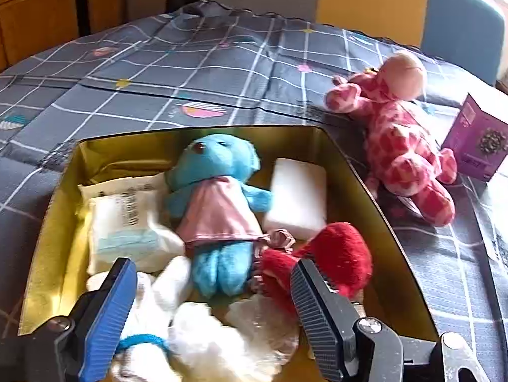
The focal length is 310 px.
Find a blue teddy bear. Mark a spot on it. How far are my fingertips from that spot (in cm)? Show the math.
Where the fingertips would meet: at (212, 262), depth ≈ 13.1 cm
Blue teddy bear: at (211, 195), depth ≈ 25.7 cm
Ahead = object depth - fingertip depth = 25.7 - 13.1 = 12.6 cm
Right of the fingertips ≈ -0.1 cm
Down from the fingertips ≈ -2.4 cm
Straight-line distance = sqrt(ahead^2 + right^2 + down^2) = sqrt(12.6^2 + (-0.1)^2 + (-2.4)^2) = 12.8 cm
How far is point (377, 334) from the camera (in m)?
0.067
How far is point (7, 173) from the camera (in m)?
0.336
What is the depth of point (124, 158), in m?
0.332
